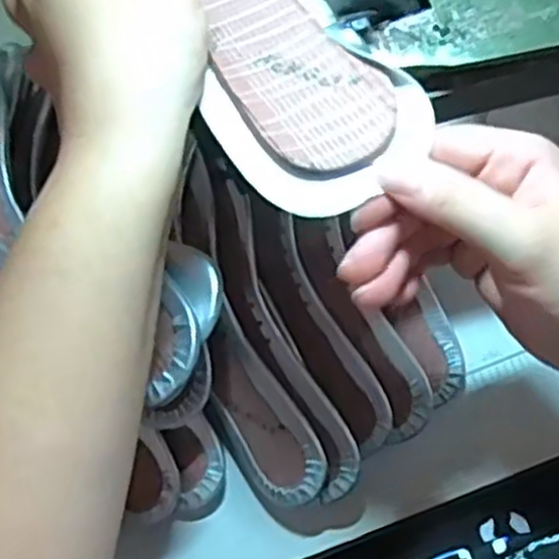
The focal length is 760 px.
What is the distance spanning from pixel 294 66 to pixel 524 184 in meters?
0.097

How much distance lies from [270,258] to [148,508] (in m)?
0.155

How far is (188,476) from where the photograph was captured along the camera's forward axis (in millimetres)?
439

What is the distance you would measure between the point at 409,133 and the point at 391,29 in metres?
0.050

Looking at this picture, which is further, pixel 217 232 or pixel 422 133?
pixel 217 232

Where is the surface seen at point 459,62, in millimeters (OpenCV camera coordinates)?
(72, -86, 294)

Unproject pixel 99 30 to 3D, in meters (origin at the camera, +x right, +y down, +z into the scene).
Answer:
(-0.063, -0.088, 0.270)

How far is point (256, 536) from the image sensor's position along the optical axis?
0.449 meters

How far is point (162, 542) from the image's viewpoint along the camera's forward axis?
452 mm

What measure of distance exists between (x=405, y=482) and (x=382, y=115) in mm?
244

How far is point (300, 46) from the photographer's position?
0.947ft

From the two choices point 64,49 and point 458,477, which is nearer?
point 64,49

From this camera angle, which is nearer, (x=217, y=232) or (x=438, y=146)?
(x=438, y=146)

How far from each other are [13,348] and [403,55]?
0.178m

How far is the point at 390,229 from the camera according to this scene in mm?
280

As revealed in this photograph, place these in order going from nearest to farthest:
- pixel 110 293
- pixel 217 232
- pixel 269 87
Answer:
1. pixel 110 293
2. pixel 269 87
3. pixel 217 232

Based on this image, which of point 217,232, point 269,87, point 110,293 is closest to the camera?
point 110,293

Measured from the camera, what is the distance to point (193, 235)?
0.416m

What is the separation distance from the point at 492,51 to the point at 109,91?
148 mm

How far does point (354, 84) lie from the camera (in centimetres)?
28.2

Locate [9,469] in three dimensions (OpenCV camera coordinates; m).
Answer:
(-0.083, 0.059, 0.248)

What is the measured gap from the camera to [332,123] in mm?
278

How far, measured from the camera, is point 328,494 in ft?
1.375
